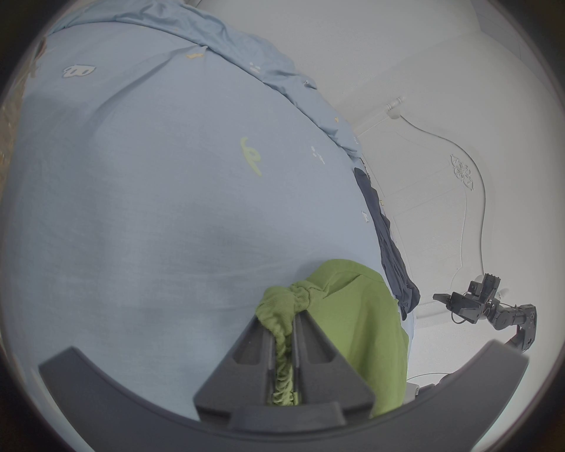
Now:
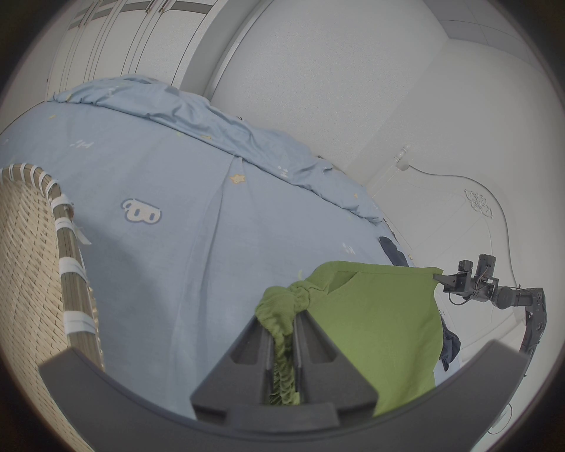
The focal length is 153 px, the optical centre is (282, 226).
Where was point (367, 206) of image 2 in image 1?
[348, 135]
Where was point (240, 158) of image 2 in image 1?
[205, 47]
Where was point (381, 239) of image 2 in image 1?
[356, 171]
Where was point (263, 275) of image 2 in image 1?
[188, 122]
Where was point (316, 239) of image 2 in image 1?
[278, 127]
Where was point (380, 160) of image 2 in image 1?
[372, 104]
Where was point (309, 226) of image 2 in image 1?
[272, 115]
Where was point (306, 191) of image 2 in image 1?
[279, 94]
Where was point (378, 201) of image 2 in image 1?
[360, 143]
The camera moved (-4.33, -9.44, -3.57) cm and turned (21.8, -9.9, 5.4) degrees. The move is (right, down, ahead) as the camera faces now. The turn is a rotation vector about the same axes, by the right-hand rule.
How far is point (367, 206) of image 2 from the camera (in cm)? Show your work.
In image 1: (348, 135)
Lens distortion: too large to triangulate
Depth ≈ 66.5 cm
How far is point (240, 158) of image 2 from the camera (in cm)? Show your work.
In image 1: (205, 47)
Lens distortion: too large to triangulate
Depth ≈ 37.0 cm
